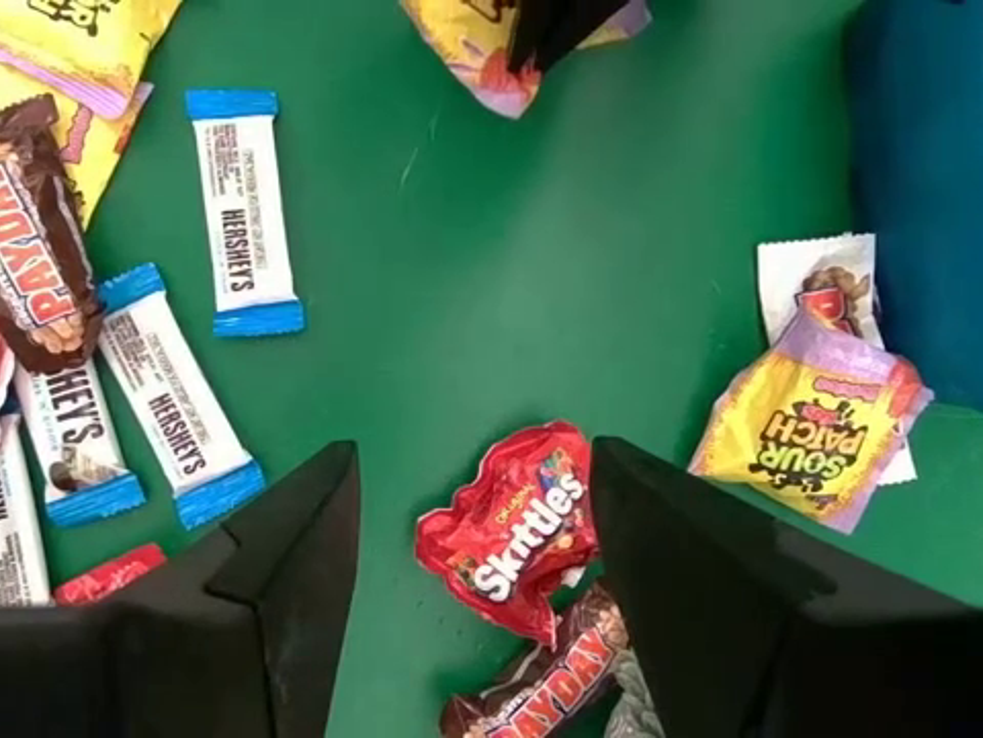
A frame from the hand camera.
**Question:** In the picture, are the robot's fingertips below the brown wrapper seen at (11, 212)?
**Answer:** yes

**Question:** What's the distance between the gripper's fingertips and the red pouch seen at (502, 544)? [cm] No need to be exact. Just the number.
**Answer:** 14

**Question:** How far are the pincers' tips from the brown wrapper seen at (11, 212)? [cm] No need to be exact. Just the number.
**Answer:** 19

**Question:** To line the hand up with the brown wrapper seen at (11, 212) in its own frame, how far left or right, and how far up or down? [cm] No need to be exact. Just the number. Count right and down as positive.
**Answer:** (-14, -3)

